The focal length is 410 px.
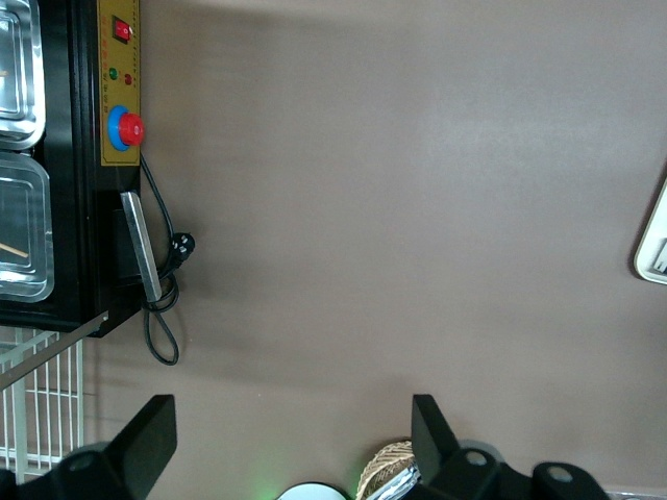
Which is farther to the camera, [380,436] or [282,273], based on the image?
[380,436]

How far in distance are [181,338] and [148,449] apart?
0.58 meters

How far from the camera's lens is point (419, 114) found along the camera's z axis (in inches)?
21.77

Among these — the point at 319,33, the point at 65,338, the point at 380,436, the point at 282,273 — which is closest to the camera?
the point at 65,338

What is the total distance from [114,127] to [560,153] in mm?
584

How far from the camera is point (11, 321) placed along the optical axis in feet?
1.60

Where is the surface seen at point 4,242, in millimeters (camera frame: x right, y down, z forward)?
(-359, -14, 436)

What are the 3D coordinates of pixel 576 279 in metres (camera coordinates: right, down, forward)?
(0.360, 0.036, 0.602)

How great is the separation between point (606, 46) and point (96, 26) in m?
0.62

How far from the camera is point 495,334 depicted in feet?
2.06

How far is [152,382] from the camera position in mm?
684

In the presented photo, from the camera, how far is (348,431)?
0.68 metres

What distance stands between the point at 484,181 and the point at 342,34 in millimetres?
278

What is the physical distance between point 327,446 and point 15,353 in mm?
475

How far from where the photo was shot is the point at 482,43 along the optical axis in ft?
1.73

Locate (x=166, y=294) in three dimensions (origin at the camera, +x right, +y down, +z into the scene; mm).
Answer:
(-260, 59, 615)

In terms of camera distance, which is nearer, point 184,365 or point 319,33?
point 319,33

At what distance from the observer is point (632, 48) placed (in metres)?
0.53

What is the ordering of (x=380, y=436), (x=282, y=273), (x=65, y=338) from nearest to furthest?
(x=65, y=338)
(x=282, y=273)
(x=380, y=436)

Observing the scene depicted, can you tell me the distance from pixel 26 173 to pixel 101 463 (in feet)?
1.57

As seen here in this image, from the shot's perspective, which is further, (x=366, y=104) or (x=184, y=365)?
(x=184, y=365)

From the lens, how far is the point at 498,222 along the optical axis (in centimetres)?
58.5

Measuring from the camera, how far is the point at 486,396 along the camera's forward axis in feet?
2.14
